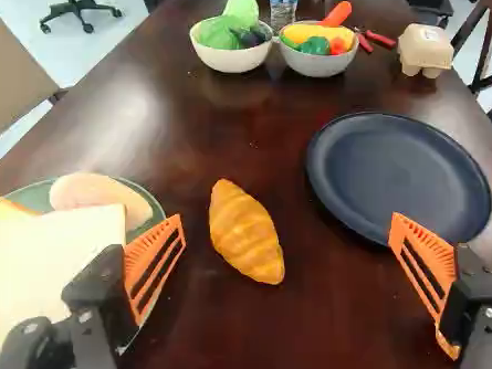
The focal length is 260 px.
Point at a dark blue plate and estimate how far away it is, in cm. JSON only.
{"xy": [376, 166], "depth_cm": 39.9}
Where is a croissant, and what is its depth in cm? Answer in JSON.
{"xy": [243, 232], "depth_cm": 27.3}
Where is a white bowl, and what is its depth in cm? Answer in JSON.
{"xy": [228, 61], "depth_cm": 50.6}
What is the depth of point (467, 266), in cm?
11.9
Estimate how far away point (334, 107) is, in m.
0.50
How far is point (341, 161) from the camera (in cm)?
39.9
